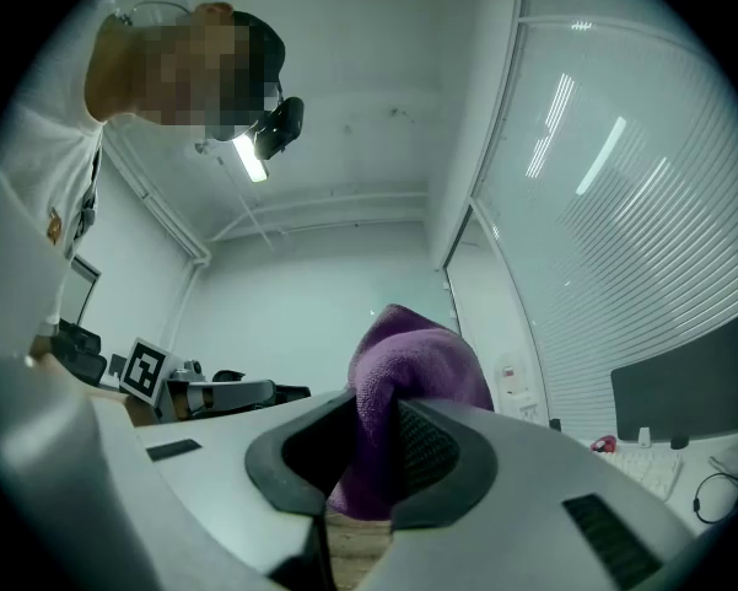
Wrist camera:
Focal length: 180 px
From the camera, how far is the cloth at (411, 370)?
About 3.9 inches.

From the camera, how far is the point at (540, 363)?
About 26.1 inches.

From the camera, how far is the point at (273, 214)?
About 101.0 inches.

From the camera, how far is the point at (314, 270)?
About 95.9 inches.

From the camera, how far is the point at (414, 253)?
About 98.7 inches.

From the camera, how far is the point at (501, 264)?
About 38.8 inches.

